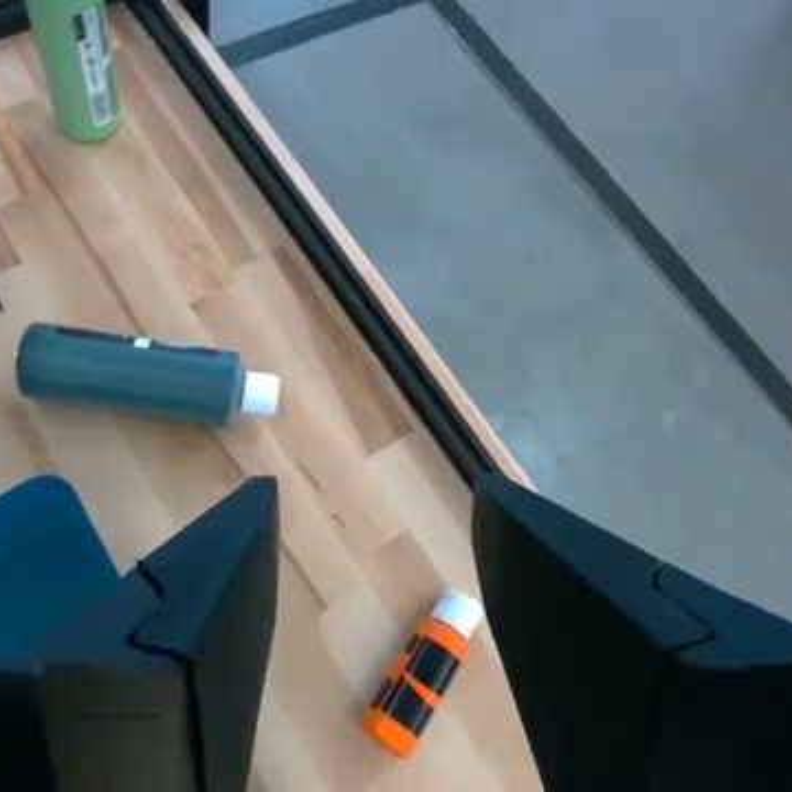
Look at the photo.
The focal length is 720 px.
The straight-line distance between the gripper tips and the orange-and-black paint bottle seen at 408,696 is 34.4 cm.
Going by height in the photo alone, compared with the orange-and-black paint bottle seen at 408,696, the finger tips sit higher.
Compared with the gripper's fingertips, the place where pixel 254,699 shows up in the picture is lower.
